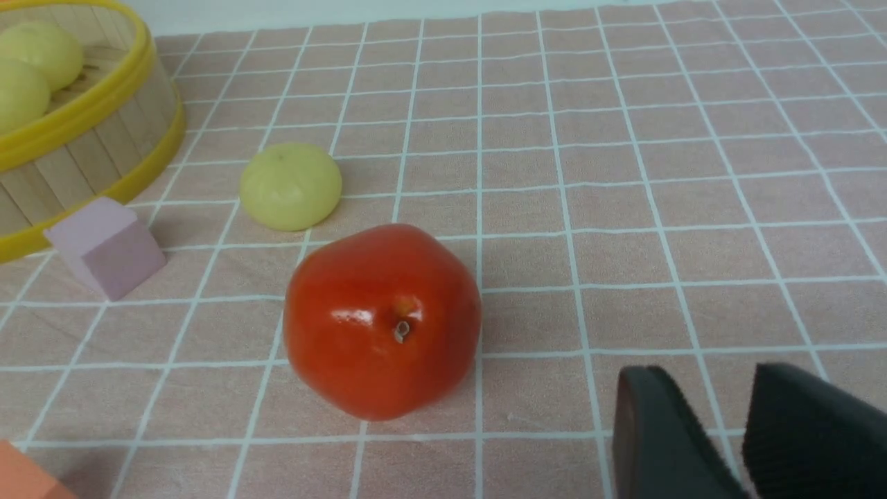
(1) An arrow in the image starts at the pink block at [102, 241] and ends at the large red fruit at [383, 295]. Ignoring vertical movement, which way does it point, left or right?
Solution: Right.
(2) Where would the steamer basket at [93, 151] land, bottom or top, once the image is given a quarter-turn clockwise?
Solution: Top.
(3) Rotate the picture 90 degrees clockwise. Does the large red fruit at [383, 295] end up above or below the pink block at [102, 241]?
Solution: Below.
